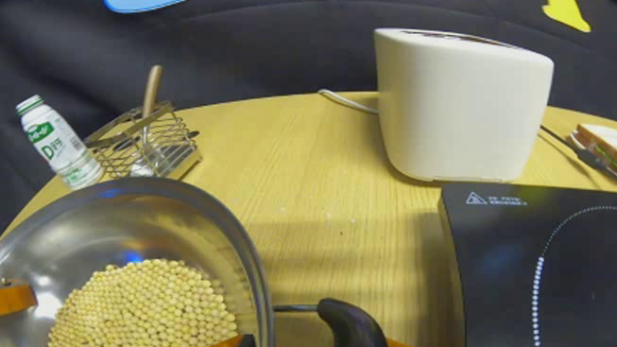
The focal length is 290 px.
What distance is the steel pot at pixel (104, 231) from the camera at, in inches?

roughly 7.8 in

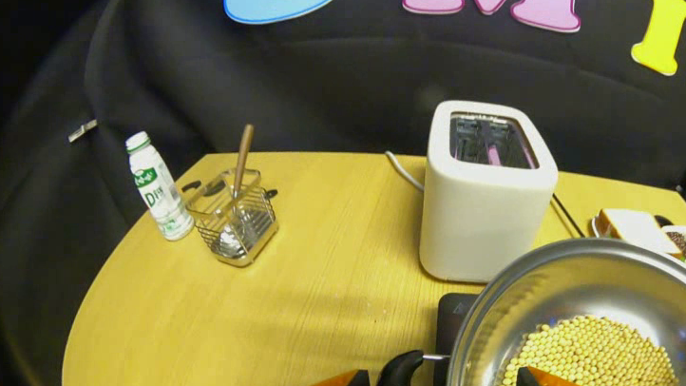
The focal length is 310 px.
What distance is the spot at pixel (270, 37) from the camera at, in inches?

roughly 23.7 in

